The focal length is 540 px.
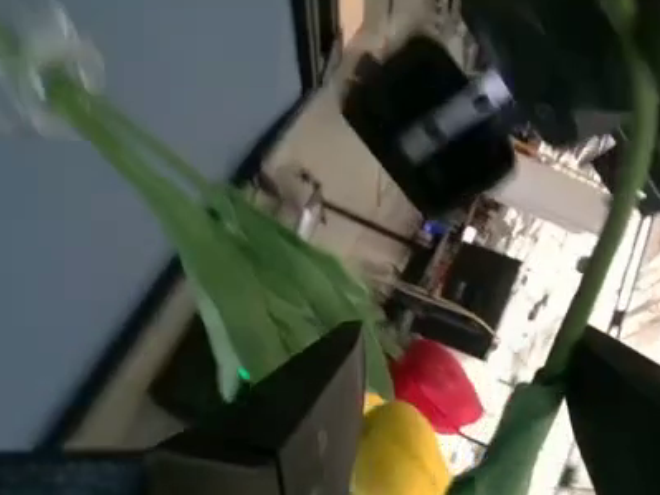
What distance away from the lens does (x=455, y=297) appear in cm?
299.0

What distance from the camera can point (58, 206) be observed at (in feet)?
1.418

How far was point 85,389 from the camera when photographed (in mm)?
566

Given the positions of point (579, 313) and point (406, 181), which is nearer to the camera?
point (579, 313)

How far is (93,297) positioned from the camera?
0.516m

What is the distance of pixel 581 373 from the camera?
87 millimetres

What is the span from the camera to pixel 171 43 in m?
0.465

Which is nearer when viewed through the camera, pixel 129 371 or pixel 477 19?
pixel 477 19

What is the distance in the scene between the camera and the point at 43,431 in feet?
1.754

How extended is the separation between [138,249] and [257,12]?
26.2cm

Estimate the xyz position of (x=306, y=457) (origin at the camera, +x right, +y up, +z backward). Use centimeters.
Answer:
(-0.3, -2.6, -6.7)

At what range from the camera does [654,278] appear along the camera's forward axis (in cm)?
338.3

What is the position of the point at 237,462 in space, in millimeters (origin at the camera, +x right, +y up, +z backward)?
(-9, -22, -56)

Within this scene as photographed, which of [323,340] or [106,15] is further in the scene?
[106,15]

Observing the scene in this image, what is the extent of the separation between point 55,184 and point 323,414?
402 mm

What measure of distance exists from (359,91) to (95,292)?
395 millimetres

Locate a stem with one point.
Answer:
(632, 168)

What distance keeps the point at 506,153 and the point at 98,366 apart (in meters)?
0.505
